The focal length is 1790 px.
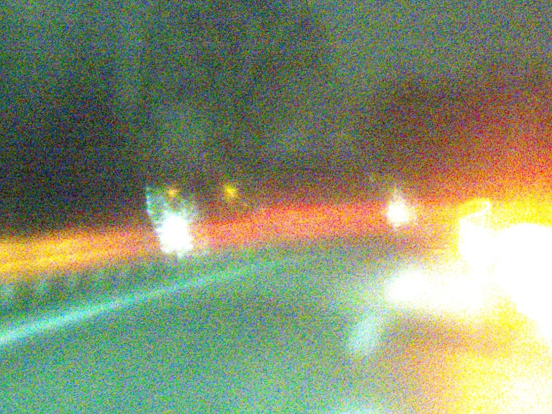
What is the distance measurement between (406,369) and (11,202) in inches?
1029

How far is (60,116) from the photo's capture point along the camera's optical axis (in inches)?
1709

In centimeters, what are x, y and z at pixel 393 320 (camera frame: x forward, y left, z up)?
(2328, -153, -147)

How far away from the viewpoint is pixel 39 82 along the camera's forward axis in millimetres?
43879

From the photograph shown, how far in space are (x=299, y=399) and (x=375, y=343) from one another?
5.38m

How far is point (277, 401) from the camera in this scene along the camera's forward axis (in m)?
13.7

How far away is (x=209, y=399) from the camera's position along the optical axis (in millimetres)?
13673

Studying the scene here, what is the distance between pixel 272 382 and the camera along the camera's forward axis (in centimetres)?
1557

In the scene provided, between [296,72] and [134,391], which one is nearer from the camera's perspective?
[134,391]

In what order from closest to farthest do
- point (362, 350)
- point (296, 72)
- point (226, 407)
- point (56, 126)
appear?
point (226, 407), point (362, 350), point (56, 126), point (296, 72)

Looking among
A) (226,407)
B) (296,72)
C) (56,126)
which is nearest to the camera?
(226,407)

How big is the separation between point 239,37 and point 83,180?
19772mm

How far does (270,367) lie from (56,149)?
2747 centimetres

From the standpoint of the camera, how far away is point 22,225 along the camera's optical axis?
41.2 metres

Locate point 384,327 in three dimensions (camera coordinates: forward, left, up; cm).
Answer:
(2229, -135, -149)

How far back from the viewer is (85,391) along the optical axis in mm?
14359

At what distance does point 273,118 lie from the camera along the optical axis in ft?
210

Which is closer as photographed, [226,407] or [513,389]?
[226,407]

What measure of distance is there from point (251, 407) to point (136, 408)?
0.85 meters

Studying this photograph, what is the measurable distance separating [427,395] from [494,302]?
2.66m

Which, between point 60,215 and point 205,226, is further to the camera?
point 60,215

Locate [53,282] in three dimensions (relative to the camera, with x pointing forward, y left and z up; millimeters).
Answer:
(26520, 3305, -1107)

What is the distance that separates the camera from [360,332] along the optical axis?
21107 mm
